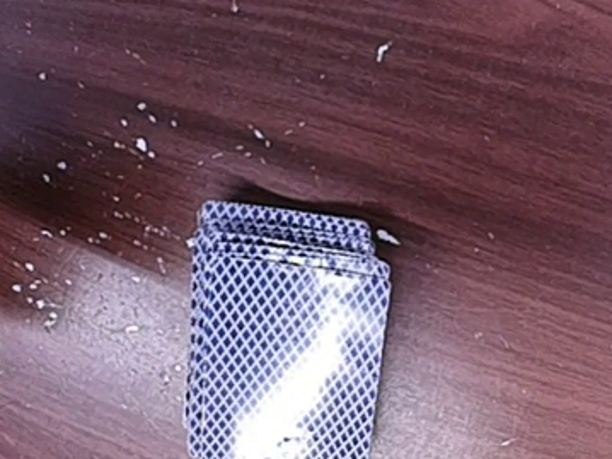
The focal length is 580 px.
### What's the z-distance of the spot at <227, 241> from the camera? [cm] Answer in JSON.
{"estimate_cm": 19.7}

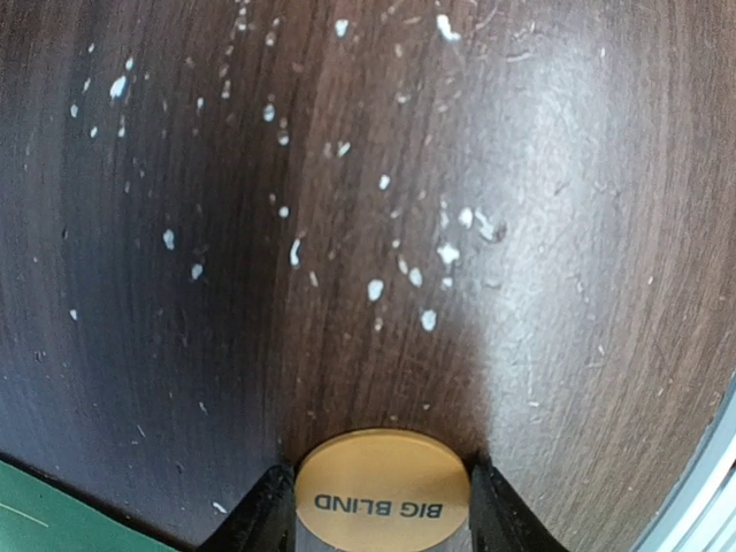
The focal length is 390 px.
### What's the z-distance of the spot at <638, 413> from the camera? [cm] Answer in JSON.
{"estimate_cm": 8.9}

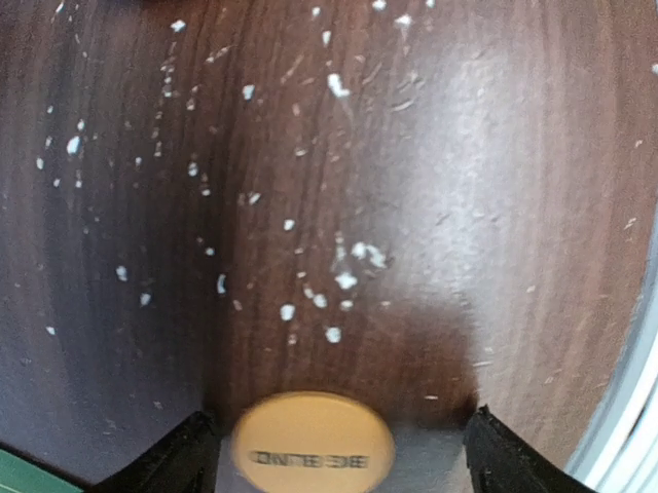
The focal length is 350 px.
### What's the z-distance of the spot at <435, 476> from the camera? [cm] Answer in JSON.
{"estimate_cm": 10.1}

